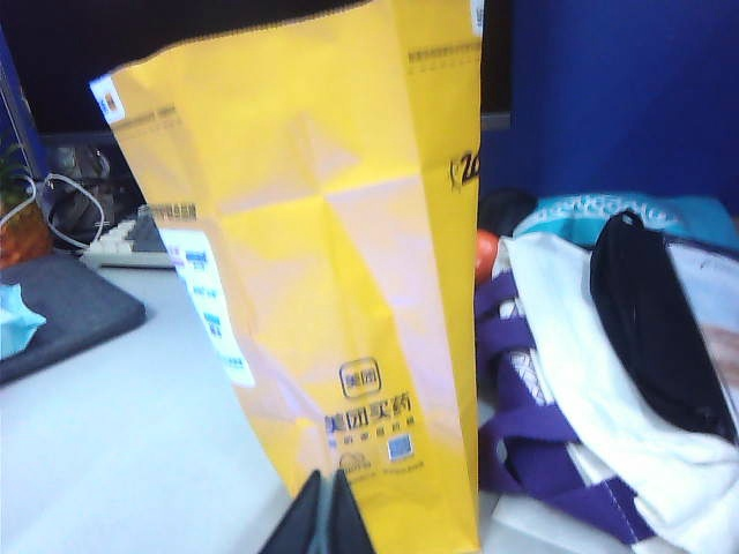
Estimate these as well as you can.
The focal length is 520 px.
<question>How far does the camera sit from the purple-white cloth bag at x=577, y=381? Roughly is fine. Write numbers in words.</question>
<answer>Thirty-four centimetres.</answer>
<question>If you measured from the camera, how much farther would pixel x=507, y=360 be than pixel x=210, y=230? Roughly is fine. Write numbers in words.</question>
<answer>Thirteen centimetres.</answer>
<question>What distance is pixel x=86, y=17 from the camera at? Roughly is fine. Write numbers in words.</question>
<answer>Sixty-two centimetres.</answer>
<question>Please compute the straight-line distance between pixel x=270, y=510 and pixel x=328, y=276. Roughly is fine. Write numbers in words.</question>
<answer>Nineteen centimetres.</answer>
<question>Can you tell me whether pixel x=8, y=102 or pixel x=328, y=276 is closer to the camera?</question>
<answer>Pixel x=328, y=276.</answer>
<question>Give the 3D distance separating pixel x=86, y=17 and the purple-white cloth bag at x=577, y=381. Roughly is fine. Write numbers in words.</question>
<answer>Sixty-six centimetres.</answer>
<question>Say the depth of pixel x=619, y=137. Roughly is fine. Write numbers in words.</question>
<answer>Sixty-four centimetres.</answer>
